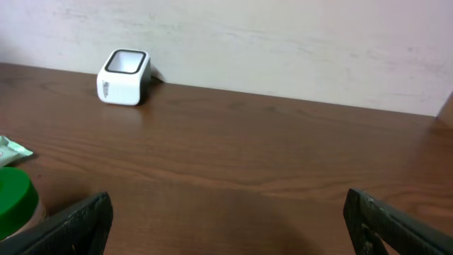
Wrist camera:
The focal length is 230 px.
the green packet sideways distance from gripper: left: 11.5 inches
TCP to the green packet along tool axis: 7.7 inches
